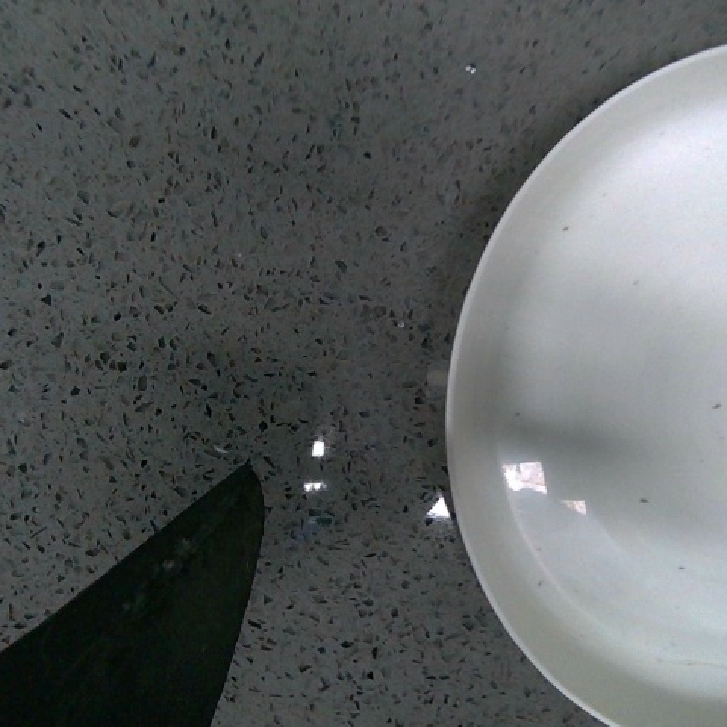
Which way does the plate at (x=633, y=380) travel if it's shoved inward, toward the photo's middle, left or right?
left

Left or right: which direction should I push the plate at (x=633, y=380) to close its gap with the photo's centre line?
left

